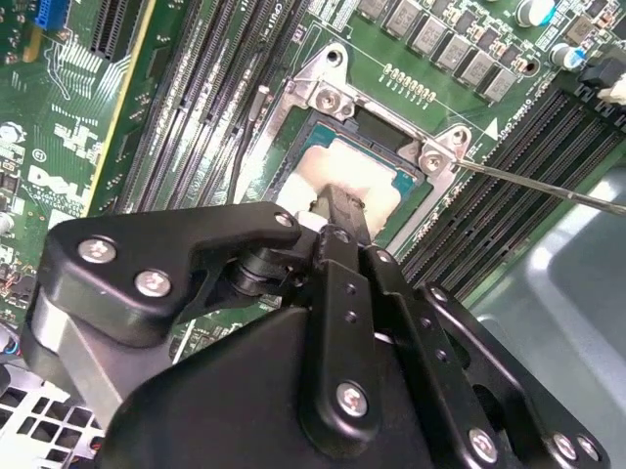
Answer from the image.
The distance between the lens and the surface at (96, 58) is 5 inches.
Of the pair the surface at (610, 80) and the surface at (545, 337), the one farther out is the surface at (545, 337).
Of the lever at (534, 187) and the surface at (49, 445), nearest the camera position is the lever at (534, 187).
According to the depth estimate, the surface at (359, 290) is 4 inches from the camera.
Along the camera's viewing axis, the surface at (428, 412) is 3 inches out.
